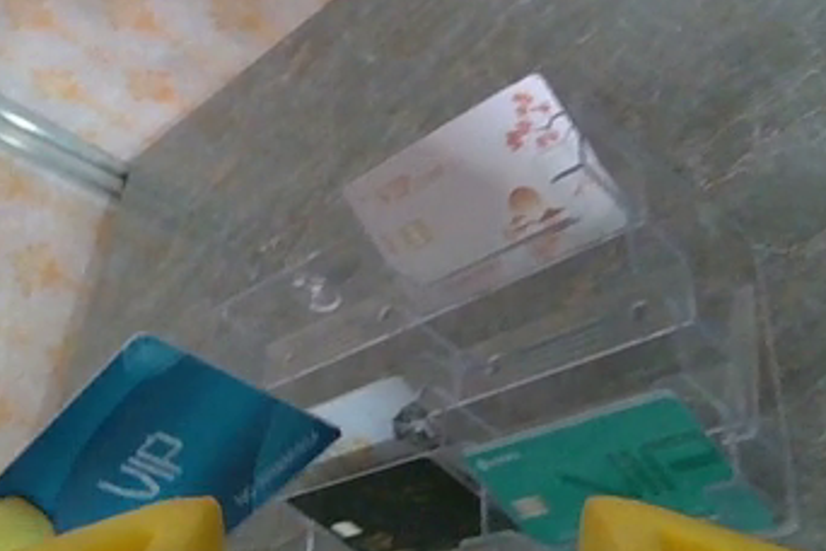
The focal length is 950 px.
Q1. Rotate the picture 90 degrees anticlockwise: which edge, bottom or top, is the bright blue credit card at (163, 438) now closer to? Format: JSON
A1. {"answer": "bottom"}

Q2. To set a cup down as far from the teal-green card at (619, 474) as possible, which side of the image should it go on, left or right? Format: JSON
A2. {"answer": "left"}

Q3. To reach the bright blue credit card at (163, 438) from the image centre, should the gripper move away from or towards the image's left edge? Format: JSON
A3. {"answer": "towards"}

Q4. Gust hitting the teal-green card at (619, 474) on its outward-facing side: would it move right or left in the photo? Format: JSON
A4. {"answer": "left"}

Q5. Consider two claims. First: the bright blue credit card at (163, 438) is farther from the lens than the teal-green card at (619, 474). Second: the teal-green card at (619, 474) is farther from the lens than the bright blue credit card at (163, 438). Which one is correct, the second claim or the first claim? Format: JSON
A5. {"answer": "the second claim"}

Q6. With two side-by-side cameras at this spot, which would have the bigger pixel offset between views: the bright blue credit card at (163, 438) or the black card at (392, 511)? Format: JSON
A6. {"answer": "the bright blue credit card"}

